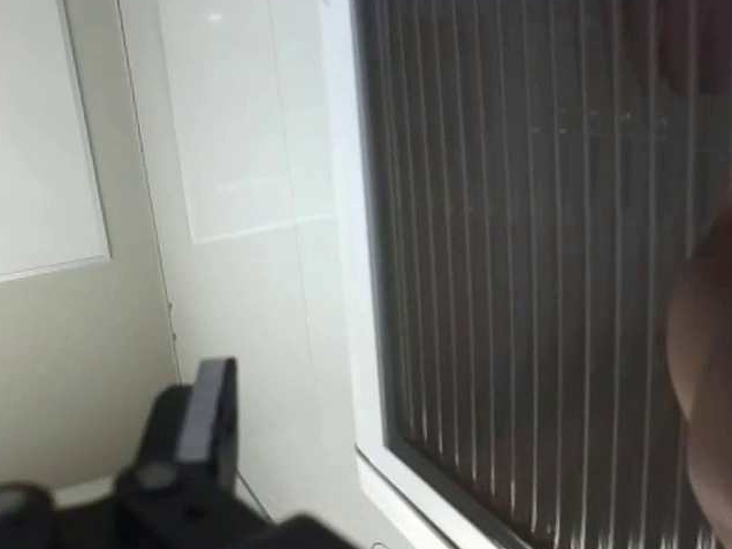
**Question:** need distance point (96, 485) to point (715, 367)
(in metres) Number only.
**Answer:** 2.64

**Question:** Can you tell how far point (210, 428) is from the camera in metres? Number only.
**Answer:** 0.13

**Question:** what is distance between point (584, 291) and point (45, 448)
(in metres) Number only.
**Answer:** 2.51

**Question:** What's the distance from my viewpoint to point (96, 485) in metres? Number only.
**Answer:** 2.56

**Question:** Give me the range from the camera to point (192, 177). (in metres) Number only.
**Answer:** 1.82

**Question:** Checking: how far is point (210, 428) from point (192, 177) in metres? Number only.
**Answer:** 1.74

